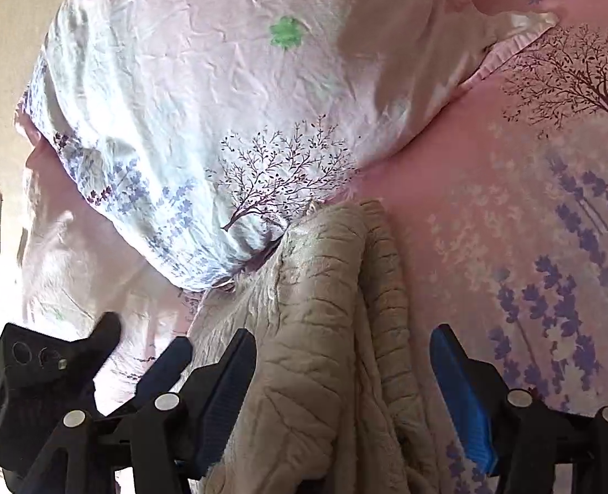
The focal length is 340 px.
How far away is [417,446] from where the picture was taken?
0.134 metres

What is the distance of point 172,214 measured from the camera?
32.1 centimetres

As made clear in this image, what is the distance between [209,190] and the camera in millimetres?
288

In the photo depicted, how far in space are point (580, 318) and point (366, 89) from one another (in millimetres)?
193

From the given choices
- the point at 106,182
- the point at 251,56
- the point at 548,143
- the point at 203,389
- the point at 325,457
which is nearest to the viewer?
the point at 203,389

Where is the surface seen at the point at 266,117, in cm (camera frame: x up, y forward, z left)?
(9.5, 23.8, 2.9)

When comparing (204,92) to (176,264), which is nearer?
(204,92)

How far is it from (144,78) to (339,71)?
163mm

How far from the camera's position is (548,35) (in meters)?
0.173

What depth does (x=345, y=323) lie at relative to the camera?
0.163 m

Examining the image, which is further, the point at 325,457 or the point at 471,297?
the point at 471,297

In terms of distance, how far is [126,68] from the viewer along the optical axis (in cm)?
23.9

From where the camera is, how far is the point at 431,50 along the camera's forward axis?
0.214 m

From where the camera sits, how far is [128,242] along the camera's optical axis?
364 millimetres

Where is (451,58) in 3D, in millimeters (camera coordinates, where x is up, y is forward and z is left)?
(146, 217, -110)

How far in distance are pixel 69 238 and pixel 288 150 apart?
1.096 feet

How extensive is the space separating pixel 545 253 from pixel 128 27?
0.338 metres

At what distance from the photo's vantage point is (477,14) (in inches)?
9.08

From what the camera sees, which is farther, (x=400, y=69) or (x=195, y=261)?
(x=195, y=261)

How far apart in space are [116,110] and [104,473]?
11.98 inches

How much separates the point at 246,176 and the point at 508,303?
8.61 inches

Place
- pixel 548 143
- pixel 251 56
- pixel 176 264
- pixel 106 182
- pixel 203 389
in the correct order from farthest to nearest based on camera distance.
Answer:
pixel 176 264 → pixel 106 182 → pixel 251 56 → pixel 548 143 → pixel 203 389

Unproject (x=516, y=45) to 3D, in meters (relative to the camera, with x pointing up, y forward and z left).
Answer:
(0.159, 0.192, -0.159)
